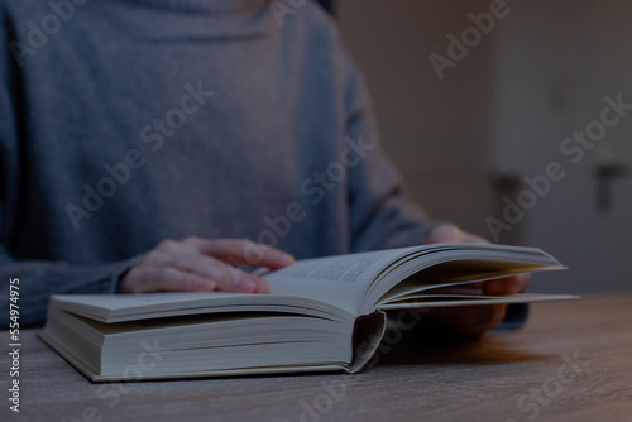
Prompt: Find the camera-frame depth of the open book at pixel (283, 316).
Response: 528 millimeters

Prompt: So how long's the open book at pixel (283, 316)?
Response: 280 millimeters

